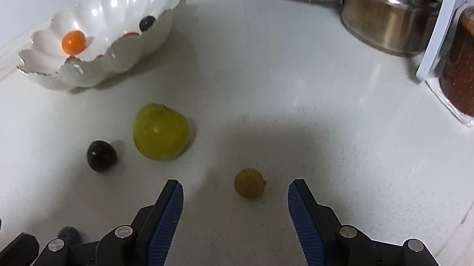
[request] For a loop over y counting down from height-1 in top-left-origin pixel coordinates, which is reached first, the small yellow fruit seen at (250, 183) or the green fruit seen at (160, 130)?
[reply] the small yellow fruit
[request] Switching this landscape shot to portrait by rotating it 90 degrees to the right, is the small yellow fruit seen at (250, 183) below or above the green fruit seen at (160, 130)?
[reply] below
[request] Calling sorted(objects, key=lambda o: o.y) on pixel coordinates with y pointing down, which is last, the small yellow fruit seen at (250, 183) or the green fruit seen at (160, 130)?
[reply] the small yellow fruit
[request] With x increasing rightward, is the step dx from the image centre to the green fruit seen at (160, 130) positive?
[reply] no
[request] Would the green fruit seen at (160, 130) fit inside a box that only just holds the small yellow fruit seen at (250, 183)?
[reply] no
